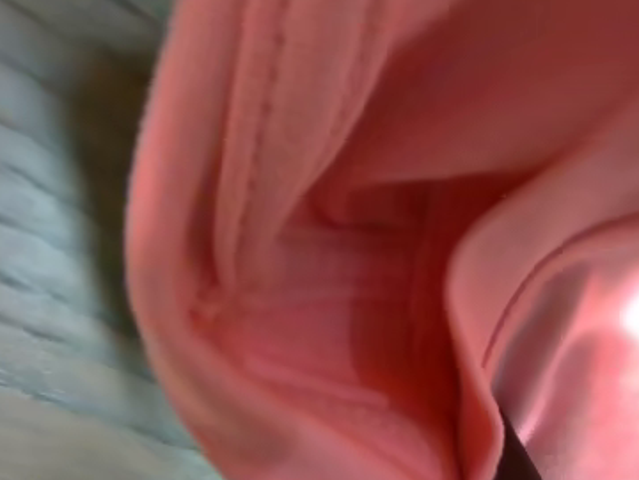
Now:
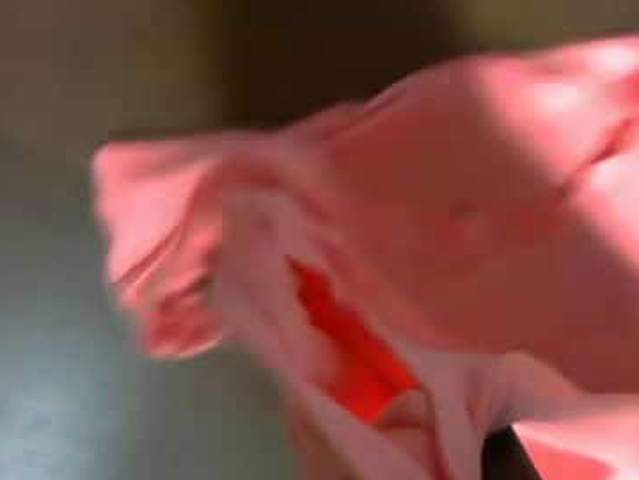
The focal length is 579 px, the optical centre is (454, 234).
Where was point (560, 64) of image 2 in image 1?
out of view
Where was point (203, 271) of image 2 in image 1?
out of view
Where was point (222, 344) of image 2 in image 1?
out of view
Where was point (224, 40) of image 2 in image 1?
out of view
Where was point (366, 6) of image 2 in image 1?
out of view
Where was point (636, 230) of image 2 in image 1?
out of view
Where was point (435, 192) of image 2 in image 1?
out of view
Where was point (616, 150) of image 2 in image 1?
out of view
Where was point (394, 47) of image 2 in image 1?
out of view
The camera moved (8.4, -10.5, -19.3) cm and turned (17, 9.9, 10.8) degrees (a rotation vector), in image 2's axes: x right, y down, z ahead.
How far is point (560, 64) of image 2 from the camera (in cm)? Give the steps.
Same point in image 1: out of view, so can't triangulate
Depth ≈ 31.8 cm
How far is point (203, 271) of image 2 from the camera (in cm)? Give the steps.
Same point in image 1: out of view, so can't triangulate
Depth ≈ 24.4 cm
